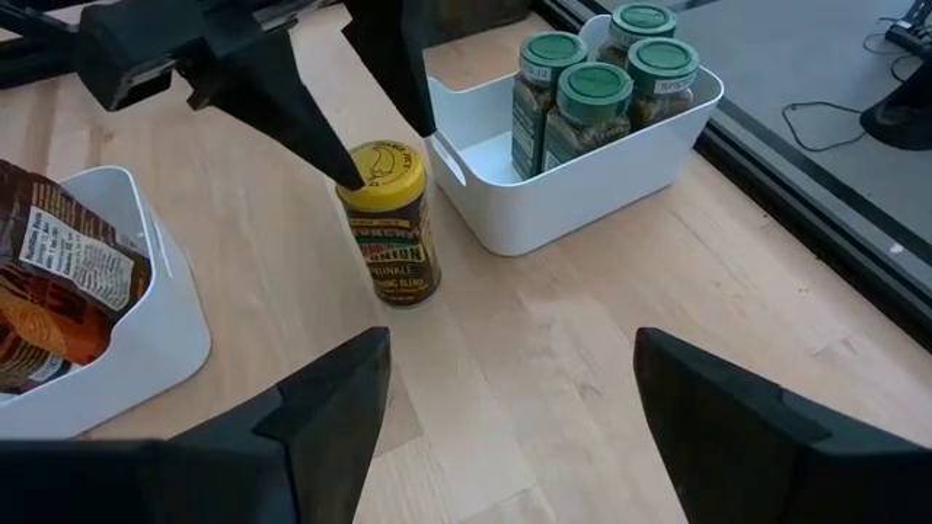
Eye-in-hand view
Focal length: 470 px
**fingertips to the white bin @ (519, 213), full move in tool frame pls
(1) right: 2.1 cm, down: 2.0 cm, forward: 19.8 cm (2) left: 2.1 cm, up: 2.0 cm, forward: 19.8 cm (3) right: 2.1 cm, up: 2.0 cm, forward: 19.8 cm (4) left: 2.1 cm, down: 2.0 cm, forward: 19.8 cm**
1

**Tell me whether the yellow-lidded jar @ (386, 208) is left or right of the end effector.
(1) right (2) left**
2

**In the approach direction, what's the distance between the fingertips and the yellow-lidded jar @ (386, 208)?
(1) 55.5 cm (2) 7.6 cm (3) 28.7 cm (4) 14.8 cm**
4

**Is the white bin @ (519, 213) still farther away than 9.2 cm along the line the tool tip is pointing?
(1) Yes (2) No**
1

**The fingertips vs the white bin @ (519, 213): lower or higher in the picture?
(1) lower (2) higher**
1

